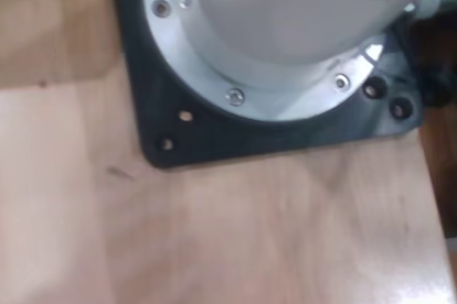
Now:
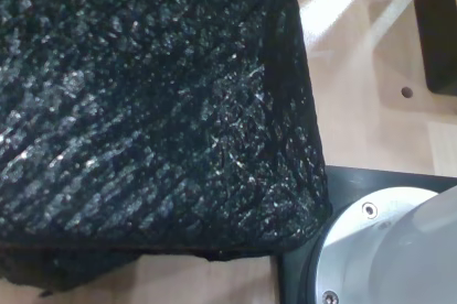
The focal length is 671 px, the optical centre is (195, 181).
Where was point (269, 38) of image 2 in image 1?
out of view
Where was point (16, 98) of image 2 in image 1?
out of view
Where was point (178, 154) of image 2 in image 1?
out of view
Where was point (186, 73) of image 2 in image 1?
out of view
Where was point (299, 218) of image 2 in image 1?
out of view
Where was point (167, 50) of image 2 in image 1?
out of view
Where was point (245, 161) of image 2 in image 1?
out of view
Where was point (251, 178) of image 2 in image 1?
out of view
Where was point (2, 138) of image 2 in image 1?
out of view
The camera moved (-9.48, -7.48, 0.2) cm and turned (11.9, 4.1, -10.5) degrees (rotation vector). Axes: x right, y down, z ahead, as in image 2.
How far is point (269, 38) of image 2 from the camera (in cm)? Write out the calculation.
Same point in image 1: out of view, so can't triangulate
Depth ≈ 26.4 cm
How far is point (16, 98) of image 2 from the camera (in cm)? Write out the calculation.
Same point in image 1: out of view, so can't triangulate
Depth ≈ 22.0 cm
